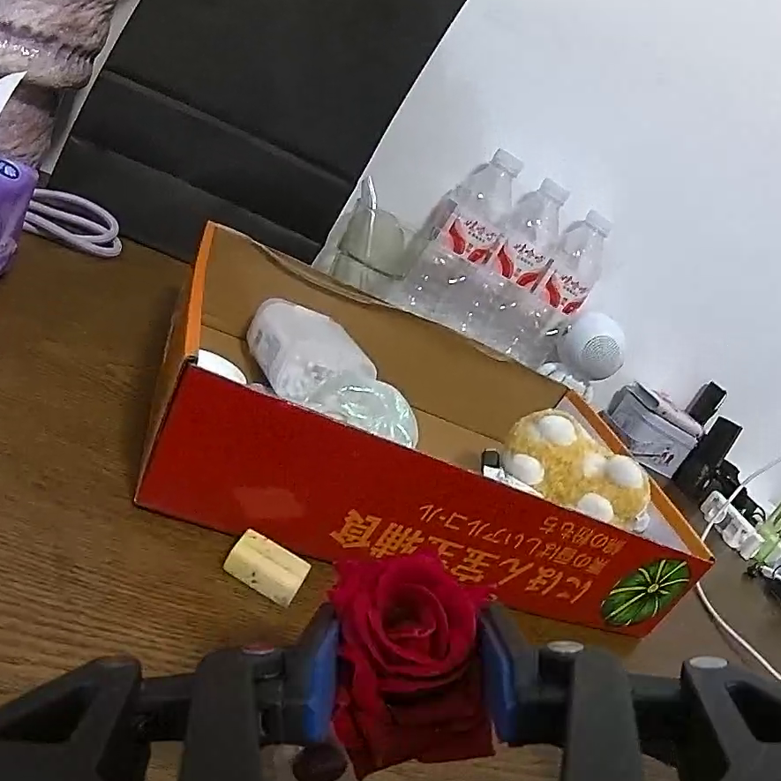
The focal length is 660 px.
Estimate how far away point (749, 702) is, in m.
0.08
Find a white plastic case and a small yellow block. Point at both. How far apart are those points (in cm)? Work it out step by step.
White plastic case: pixel (307, 353), depth ≈ 38.4 cm
Small yellow block: pixel (267, 565), depth ≈ 25.5 cm
Offset across the image ≈ 10.4 cm
Depth offset = 38.4 - 25.5 = 12.9 cm
Straight-line distance = √(offset across the image² + depth offset²) = √(10.4² + 12.9²) = 16.6 cm
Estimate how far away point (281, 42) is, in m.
0.46
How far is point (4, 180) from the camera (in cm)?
28.0
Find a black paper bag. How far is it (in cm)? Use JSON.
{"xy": [259, 79], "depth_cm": 47.1}
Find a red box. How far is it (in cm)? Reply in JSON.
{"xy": [329, 485], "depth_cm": 26.7}
